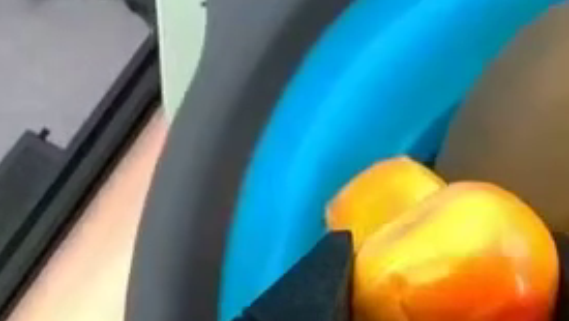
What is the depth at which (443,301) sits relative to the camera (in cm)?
8.4

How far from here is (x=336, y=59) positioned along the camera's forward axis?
13.6cm

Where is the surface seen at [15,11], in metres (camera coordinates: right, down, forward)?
(-0.552, -0.312, 1.485)

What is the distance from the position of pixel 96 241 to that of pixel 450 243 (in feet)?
1.022

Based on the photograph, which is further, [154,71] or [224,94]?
[154,71]

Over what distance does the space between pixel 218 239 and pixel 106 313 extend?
0.261 m

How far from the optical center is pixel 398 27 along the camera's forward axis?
0.141m

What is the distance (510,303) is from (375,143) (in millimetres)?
70

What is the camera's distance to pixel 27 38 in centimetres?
145.9

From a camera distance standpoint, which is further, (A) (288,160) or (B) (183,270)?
(A) (288,160)

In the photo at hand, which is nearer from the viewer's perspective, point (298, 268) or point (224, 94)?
point (298, 268)

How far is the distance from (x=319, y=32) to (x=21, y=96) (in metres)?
1.399

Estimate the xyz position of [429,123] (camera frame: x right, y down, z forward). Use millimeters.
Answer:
(35, -9, 158)

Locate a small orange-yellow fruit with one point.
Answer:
(458, 293)

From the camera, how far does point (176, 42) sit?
0.708 feet

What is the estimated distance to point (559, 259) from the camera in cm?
9.0

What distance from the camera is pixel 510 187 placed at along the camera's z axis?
134mm

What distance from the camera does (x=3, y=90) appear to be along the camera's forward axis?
4.708 ft
